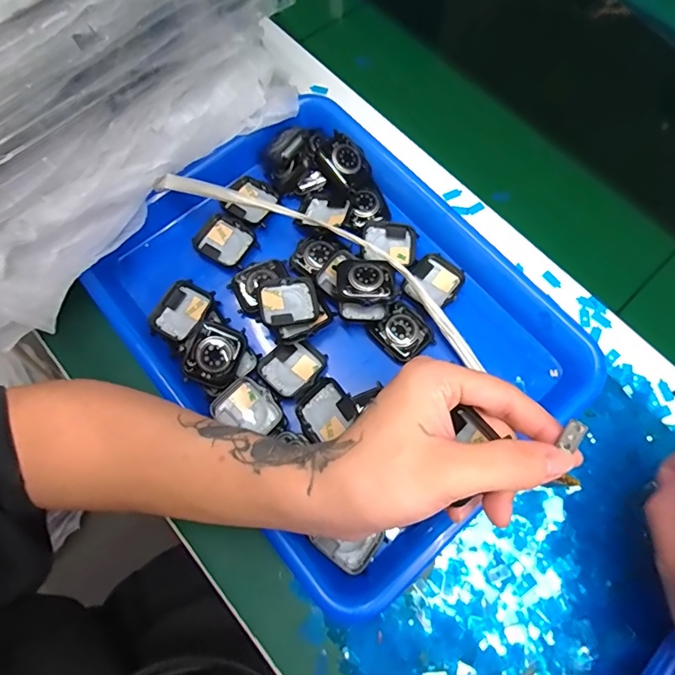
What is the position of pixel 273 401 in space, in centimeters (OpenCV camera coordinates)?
(-4.5, 4.5, 32.0)

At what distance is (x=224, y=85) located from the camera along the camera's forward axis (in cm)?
33.0

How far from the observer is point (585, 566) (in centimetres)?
29.8

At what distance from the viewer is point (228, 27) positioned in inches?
11.55

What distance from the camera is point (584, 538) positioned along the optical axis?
0.302 m

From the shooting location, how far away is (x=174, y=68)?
11.59 inches

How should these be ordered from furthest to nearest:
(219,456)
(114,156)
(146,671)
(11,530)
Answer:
(146,671) → (114,156) → (11,530) → (219,456)

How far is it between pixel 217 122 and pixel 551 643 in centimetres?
42.0

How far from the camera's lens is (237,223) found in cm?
36.6

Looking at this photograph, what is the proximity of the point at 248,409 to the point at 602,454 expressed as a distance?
0.820 feet

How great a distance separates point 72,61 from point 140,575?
0.471 meters

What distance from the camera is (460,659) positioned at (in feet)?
0.940

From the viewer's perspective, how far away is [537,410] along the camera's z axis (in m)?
0.215

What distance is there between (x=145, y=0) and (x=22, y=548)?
325mm

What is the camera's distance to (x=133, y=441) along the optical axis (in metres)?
0.252

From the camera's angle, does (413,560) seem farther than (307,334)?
No

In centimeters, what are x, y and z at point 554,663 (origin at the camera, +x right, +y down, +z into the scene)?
(13.4, 20.0, 28.4)

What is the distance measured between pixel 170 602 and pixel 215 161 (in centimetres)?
39.8

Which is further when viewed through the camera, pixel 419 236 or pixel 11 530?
pixel 419 236

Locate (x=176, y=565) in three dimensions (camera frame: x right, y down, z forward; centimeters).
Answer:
(-16.5, 23.4, 47.8)

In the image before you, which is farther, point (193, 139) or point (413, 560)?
point (193, 139)

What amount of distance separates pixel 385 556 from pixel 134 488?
160 millimetres

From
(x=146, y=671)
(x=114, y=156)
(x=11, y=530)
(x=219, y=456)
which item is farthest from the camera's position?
(x=146, y=671)
